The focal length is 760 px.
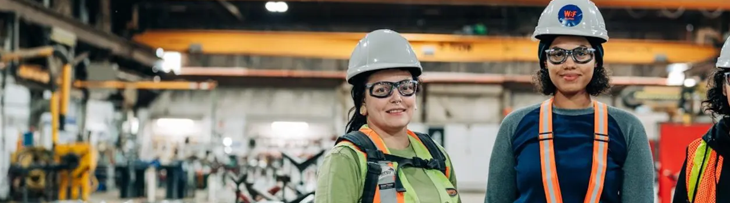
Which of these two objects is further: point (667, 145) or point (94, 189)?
point (94, 189)

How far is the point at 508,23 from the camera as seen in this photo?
18.1 m

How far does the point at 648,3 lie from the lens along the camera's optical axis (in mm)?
7964

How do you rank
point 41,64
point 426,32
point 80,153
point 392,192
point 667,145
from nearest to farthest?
1. point 392,192
2. point 667,145
3. point 80,153
4. point 41,64
5. point 426,32

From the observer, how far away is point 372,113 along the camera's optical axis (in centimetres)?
211

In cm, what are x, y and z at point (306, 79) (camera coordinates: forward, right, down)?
(1923, -147, -56)

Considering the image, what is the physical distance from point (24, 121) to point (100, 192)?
3.18 metres

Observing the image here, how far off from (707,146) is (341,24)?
55.8ft

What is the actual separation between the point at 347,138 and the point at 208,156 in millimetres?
12688

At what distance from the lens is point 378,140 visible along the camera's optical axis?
205 cm

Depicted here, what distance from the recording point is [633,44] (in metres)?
16.0

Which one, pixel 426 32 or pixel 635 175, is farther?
pixel 426 32

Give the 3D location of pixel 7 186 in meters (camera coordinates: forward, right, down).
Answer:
(10.37, -4.90, 1.16)

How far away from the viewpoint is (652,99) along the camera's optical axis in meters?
15.3

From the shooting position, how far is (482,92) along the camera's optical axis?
60.1ft

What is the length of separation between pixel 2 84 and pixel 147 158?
16.3ft

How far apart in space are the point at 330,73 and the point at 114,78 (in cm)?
672

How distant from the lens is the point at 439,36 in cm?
1505

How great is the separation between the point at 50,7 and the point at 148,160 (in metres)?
3.07

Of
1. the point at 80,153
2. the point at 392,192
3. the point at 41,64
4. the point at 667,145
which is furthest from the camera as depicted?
the point at 41,64

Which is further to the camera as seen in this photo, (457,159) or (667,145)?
(457,159)

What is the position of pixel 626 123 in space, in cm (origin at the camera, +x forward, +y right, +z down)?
(209, 72, 6)

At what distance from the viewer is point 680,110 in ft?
47.9
